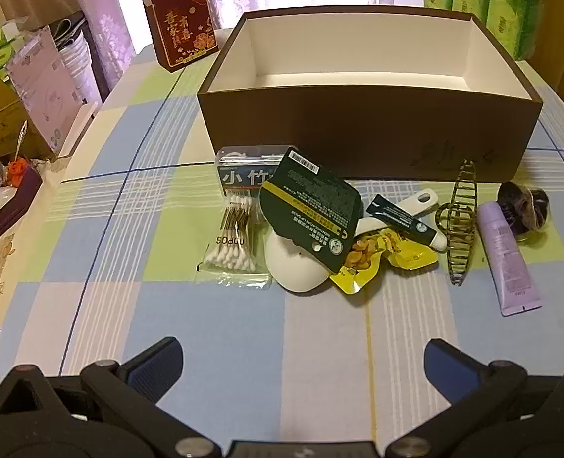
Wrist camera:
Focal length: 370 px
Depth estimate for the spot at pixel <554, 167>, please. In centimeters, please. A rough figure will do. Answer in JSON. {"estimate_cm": 38}
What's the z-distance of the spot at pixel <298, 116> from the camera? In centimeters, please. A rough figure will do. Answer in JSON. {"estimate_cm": 35}
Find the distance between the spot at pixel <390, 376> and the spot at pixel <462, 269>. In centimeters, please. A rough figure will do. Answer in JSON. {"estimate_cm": 12}
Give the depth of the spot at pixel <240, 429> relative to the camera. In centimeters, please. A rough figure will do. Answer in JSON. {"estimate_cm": 26}
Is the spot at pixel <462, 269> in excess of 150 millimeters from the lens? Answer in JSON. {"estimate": true}
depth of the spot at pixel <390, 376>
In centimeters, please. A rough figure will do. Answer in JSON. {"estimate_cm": 27}
